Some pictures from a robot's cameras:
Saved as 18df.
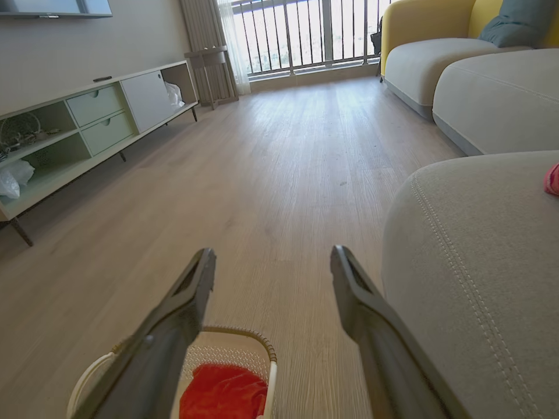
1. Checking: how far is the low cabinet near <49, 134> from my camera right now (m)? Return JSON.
{"estimate_m": 1.34}
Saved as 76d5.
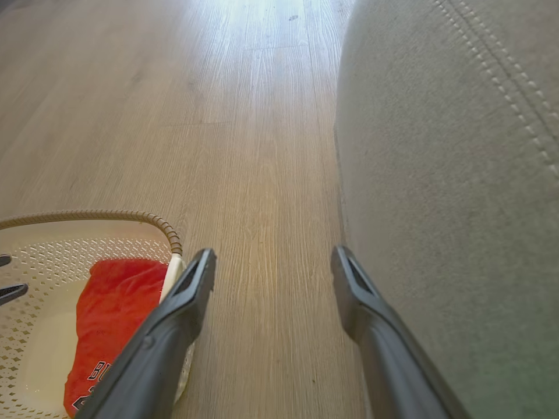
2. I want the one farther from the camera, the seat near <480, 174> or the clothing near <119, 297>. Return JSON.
{"estimate": "clothing"}
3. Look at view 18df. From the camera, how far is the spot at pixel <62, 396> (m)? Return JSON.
{"estimate_m": 0.58}
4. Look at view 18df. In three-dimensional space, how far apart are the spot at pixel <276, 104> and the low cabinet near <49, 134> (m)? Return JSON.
{"estimate_m": 1.86}
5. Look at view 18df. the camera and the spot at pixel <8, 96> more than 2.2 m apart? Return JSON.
{"estimate": false}
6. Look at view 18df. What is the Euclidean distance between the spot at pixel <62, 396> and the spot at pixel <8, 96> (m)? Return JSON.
{"estimate_m": 1.51}
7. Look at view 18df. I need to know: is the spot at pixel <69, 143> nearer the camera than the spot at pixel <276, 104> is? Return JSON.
{"estimate": true}
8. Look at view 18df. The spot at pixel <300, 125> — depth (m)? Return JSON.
{"estimate_m": 1.99}
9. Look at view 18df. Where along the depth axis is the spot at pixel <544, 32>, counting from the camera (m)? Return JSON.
{"estimate_m": 1.27}
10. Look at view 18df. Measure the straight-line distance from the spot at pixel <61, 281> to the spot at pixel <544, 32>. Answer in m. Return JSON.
{"estimate_m": 2.21}
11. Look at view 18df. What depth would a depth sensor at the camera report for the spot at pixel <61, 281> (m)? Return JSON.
{"estimate_m": 0.92}
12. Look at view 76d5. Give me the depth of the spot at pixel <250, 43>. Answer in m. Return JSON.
{"estimate_m": 0.82}
